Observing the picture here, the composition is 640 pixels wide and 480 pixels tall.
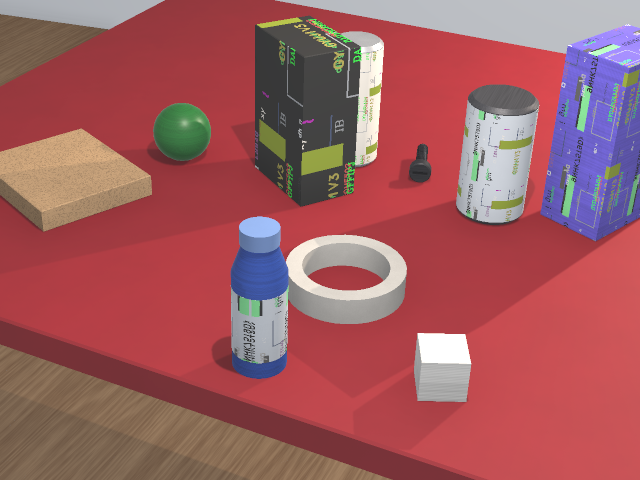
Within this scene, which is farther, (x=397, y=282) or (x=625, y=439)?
(x=397, y=282)

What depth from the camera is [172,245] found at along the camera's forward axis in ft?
3.176

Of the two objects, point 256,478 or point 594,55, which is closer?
point 594,55

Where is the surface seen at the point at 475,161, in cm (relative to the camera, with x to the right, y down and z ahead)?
(14.6, -7.4, 99.0)

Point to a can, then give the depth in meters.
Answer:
[496,153], 0.975 meters

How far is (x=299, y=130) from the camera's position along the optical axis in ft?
3.276

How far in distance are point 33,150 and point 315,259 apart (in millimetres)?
340

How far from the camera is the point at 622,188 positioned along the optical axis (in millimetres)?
989

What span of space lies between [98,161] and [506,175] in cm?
40.5

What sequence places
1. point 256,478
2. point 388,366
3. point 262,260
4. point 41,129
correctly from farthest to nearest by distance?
1. point 256,478
2. point 41,129
3. point 388,366
4. point 262,260

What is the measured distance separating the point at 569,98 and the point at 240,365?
401 mm

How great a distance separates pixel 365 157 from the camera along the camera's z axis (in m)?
1.107

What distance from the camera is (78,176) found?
1029mm

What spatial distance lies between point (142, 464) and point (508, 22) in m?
2.168

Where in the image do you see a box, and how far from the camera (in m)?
(68, 179), 1.023 m

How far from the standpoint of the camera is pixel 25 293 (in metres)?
0.894

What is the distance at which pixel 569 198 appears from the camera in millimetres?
1004

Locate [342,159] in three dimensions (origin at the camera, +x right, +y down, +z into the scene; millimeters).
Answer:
(22, -79, 1036)

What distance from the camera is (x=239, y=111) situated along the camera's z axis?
4.023 ft
